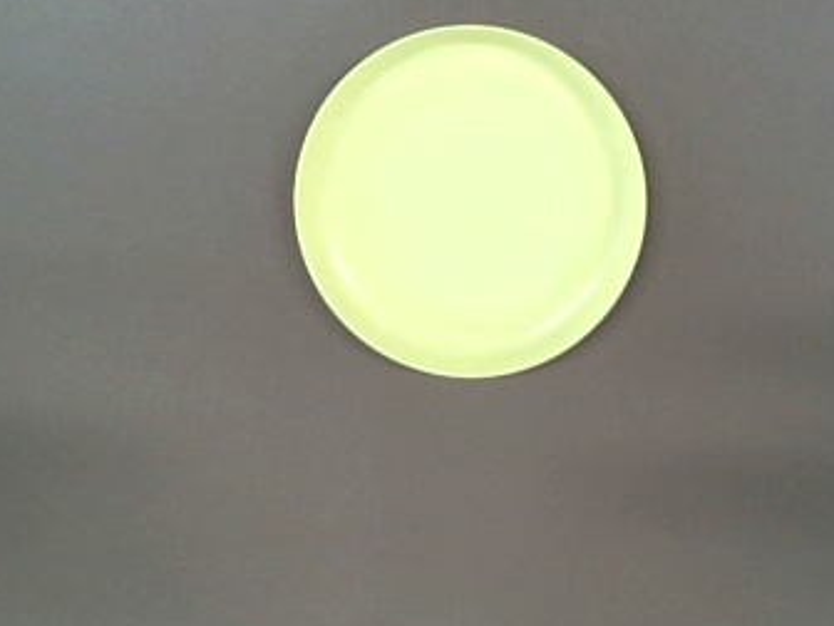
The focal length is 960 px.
* **true width of the yellow plate:** 18.5 cm.
